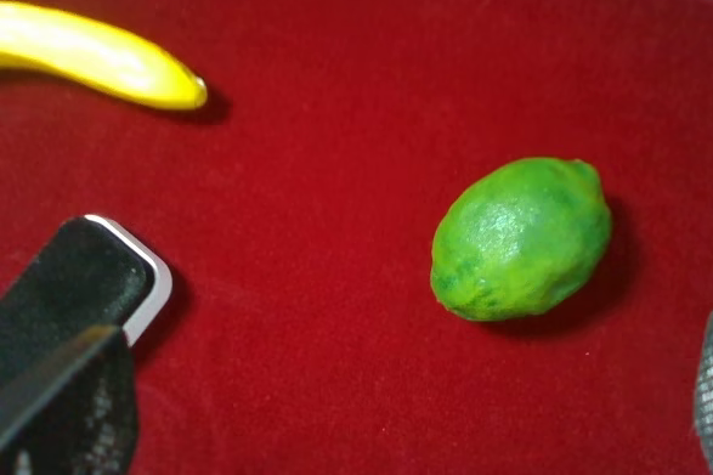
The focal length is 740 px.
In 3D, how far are the fingertips from the green fruit near (522, 238)? Tell me briefly.
Answer:
Roughly 19.2 centimetres.
